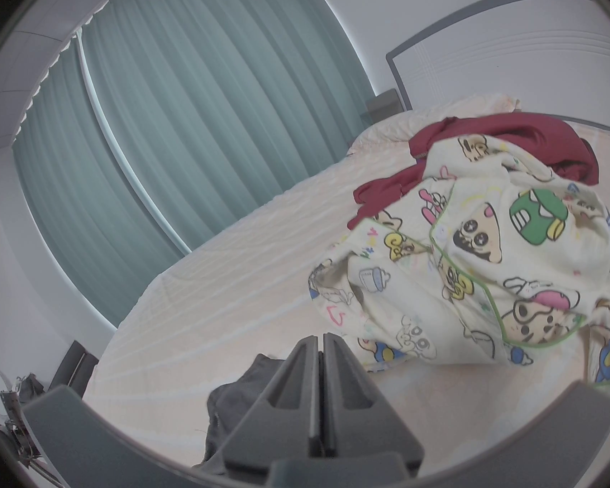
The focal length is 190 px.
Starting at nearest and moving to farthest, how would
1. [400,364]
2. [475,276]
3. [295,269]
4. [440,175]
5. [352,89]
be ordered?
[475,276] < [400,364] < [440,175] < [295,269] < [352,89]

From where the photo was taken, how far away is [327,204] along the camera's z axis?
505 mm

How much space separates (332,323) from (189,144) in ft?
4.493

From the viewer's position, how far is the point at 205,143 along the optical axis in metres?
1.042

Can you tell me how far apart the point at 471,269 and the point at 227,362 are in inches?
11.70

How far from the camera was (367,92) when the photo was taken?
1115 millimetres

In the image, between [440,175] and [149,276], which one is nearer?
[440,175]

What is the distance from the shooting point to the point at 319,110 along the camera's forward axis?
1.101m

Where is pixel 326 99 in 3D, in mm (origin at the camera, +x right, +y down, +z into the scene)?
(136, -1000, 1079)

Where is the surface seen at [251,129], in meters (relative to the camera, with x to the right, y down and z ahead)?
(-0.352, -0.734, 1.067)

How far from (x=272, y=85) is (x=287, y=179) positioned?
643 mm

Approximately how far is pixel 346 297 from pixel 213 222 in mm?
1309

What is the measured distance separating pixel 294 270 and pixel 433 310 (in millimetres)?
242

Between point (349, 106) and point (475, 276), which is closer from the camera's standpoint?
point (475, 276)

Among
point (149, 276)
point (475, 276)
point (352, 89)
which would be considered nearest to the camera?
point (475, 276)

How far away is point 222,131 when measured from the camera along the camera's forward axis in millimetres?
1033

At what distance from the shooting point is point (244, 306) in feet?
1.031

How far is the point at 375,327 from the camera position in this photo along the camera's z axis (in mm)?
142

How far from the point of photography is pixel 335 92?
1069 mm

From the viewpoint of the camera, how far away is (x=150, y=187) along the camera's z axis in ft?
3.501

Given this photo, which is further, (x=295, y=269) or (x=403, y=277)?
(x=295, y=269)

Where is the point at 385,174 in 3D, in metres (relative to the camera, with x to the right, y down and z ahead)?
(0.217, -0.189, 0.457)

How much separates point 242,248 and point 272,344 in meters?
0.403
